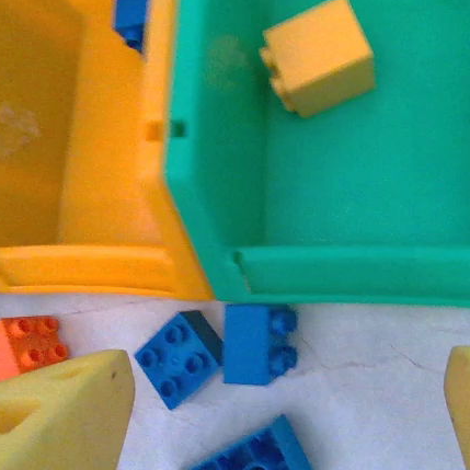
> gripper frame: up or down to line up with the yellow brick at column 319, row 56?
up
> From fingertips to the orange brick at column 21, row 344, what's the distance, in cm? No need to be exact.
18
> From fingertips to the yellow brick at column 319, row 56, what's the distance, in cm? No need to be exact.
13
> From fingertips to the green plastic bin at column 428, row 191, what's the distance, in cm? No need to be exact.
12
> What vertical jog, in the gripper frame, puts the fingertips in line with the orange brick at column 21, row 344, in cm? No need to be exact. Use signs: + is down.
8
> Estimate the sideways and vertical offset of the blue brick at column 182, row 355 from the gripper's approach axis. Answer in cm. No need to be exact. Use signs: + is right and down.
-5, 7
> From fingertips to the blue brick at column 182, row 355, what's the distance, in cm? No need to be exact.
11
